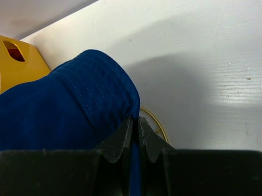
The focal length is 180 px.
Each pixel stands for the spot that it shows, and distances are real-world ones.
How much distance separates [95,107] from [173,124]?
0.13m

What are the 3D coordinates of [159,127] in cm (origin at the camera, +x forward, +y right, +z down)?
(26.7, 4.2, 4.3)

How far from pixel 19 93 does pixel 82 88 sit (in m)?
0.06

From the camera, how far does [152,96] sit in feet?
0.90

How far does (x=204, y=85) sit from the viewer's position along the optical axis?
0.739ft

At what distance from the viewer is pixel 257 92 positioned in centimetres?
19.0

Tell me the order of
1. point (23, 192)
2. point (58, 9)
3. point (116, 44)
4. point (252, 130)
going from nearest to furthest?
point (23, 192) → point (252, 130) → point (116, 44) → point (58, 9)

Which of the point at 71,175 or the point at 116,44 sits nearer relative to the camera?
the point at 71,175

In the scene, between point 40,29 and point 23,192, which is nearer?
point 23,192

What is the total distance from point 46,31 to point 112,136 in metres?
0.47

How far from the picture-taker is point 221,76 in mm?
213

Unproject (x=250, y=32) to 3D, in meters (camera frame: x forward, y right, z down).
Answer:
(0.192, 0.129, -0.071)

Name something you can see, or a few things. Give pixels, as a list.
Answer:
- gold wire ring [155, 120]

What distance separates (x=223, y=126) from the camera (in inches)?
8.39

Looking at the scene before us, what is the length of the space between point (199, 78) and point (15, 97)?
0.662ft

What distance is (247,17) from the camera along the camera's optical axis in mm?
193

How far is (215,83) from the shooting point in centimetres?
21.7

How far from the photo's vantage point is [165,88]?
0.854ft
